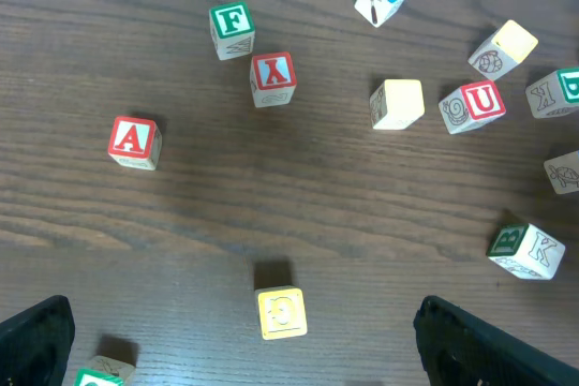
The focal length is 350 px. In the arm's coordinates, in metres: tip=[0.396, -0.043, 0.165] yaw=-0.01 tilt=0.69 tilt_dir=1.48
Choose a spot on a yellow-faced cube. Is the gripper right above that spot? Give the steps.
Yellow-faced cube: pixel (278, 300)
Spot straight below the gripper: (224, 290)
Error right in the image ≈ 0.035 m
Error up in the image ≈ -0.006 m
Image right, in the arm's axes = (cos(yaw), sin(yaw)) = (cos(-0.01), sin(-0.01)) = (1.000, -0.010)
Image up, in the arm's axes = (-sin(yaw), cos(yaw)) = (0.010, 1.000)
Move = error right × image right + error up × image up = 0.035 × (1.000, -0.010) + (-0.006) × (0.010, 1.000) = (0.035, -0.006) m
Goal = tip + move = (0.396, -0.043) + (0.035, -0.006) = (0.431, -0.049) m
Distance to move = √(0.035² + (-0.006)²) = 0.036 m
Lined up (within 0.02 m)? 0.036 ≥ 0.02, so no
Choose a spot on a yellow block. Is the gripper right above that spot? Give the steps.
Yellow block: pixel (514, 39)
Spot straight below the gripper: (224, 290)
Error right in the image ≈ 0.233 m
Error up in the image ≈ 0.200 m
Image right, in the arm's axes = (cos(yaw), sin(yaw)) = (cos(-0.01), sin(-0.01)) = (1.000, -0.010)
Image up, in the arm's axes = (-sin(yaw), cos(yaw)) = (0.010, 1.000)
Move = error right × image right + error up × image up = 0.233 × (1.000, -0.010) + 0.200 × (0.010, 1.000) = (0.235, 0.198) m
Goal = tip + move = (0.396, -0.043) + (0.235, 0.198) = (0.631, 0.155) m
Distance to move = √(0.235² + 0.198²) = 0.307 m
Lined up (within 0.02 m)? 0.307 ≥ 0.02, so no
